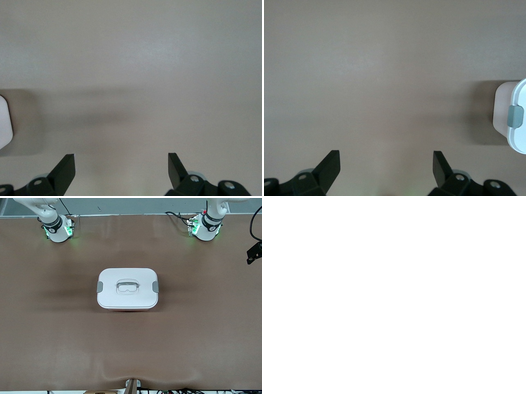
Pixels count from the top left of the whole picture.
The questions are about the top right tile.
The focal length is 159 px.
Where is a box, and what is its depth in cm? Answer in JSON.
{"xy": [518, 139], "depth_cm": 46.6}
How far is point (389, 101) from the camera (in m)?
0.619
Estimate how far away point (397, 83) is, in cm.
60.8
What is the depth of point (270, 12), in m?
0.589
